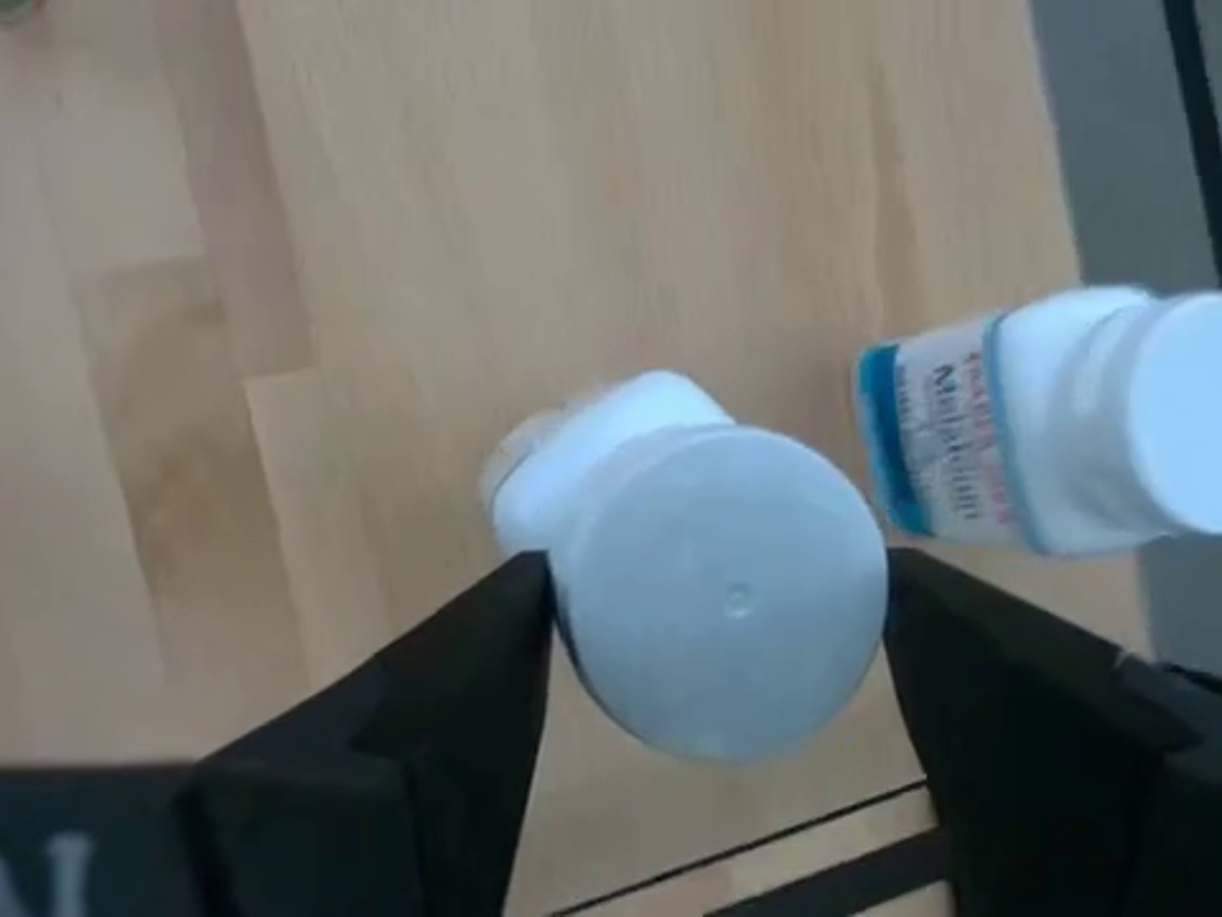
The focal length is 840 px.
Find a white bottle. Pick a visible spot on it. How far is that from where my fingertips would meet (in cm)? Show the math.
Where the fingertips would meet: pixel (718, 605), depth ≈ 10.9 cm
White bottle: pixel (1090, 424), depth ≈ 13.2 cm
Forward = object depth − fingertip depth = 13.2 − 10.9 = 2.3 cm
Right of the fingertips ≈ 6.2 cm
Down from the fingertips ≈ -2.5 cm
Total distance = √(forward² + right² + down²) = √(2.3² + 6.2² + (-2.5)²) = 7.1 cm
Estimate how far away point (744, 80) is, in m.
0.196
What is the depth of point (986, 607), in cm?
8.8
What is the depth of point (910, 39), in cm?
20.7
